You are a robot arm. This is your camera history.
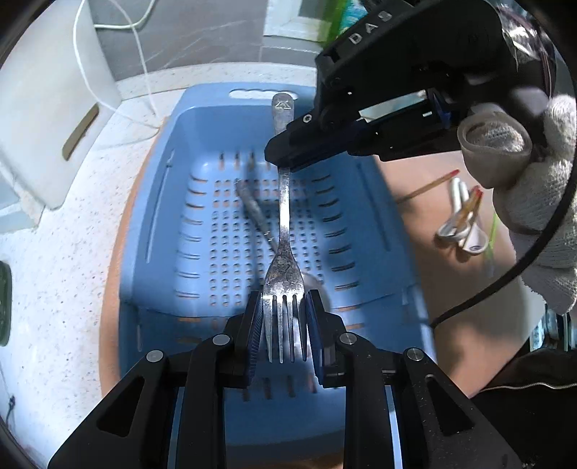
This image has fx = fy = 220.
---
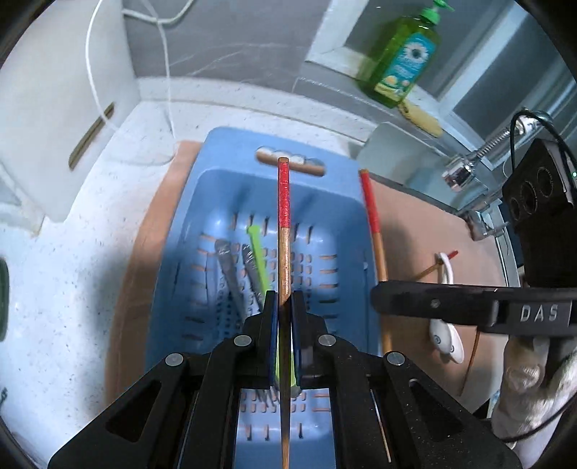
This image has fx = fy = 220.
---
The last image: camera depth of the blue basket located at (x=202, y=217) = 0.212 m
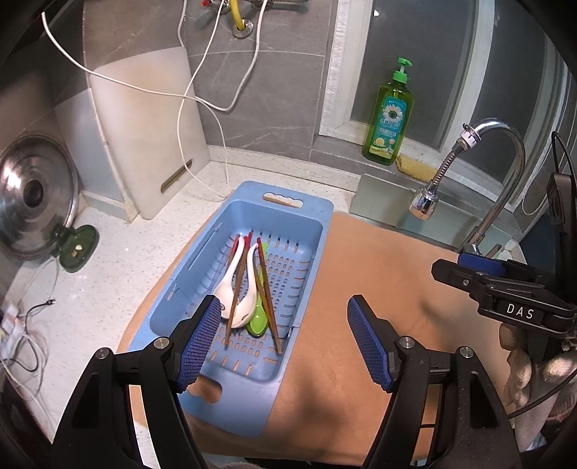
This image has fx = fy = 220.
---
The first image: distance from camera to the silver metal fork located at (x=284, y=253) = 0.137 m
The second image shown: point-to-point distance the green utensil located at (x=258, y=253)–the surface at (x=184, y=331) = 0.113 m
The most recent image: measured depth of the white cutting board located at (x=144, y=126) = 0.351 m
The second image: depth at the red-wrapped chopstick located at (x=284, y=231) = 0.125 m
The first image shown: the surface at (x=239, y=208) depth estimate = 0.216 m
